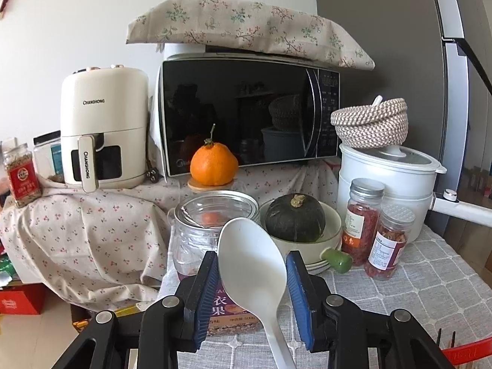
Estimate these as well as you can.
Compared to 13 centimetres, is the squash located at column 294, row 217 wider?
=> no
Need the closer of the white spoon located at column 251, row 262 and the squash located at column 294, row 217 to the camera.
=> the white spoon
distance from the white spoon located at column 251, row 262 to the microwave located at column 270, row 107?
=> 43.7 centimetres
